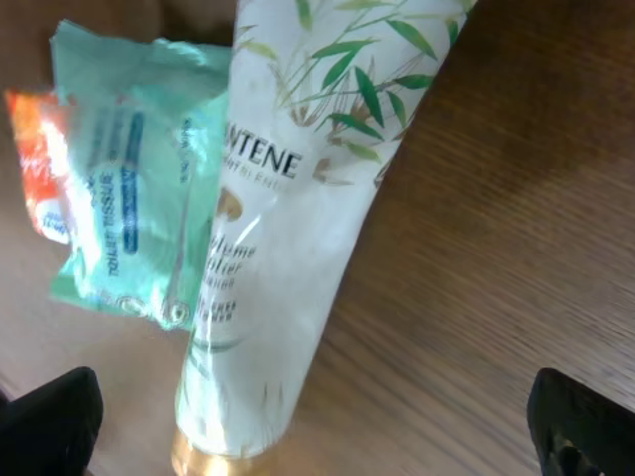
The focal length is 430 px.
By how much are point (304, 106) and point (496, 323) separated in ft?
0.310

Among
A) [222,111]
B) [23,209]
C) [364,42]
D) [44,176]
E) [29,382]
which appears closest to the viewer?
[364,42]

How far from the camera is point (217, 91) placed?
139 millimetres

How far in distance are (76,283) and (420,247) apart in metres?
0.137

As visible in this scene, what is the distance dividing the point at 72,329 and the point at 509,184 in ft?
0.964

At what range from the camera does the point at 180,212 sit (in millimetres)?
151

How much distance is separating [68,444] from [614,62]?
0.490 ft

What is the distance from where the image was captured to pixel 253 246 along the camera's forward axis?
115 millimetres

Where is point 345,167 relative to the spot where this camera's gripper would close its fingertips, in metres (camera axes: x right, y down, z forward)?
(0.009, -0.053, 0.015)

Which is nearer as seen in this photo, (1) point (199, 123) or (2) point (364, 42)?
(2) point (364, 42)

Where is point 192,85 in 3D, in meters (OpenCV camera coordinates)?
(-0.041, -0.051, 0.141)

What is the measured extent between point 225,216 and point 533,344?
104 mm

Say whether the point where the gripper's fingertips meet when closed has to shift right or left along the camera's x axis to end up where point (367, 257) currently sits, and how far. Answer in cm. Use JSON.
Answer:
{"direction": "right", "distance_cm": 2.0}

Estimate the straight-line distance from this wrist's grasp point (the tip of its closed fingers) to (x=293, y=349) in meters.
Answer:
0.054

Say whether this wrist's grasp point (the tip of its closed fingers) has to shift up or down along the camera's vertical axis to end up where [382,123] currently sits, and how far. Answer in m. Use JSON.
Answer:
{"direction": "up", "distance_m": 0.062}

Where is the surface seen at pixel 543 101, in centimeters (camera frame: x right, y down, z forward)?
(6.0, -3.6, 11.5)

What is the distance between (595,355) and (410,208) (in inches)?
2.78

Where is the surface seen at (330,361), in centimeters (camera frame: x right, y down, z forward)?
(0.5, 5.3, 18.4)

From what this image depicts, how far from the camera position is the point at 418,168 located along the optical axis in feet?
0.450

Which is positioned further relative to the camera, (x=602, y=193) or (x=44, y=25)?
(x=44, y=25)

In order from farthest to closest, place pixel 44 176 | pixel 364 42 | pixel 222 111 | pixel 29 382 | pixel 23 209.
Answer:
pixel 29 382
pixel 23 209
pixel 44 176
pixel 222 111
pixel 364 42

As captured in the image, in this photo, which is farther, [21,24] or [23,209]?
[23,209]

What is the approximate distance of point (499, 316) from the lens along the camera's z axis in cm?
14.1

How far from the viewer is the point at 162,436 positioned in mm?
280

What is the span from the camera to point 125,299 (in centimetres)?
16.6

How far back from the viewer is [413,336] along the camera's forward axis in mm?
159

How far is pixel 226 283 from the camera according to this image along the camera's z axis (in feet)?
0.396
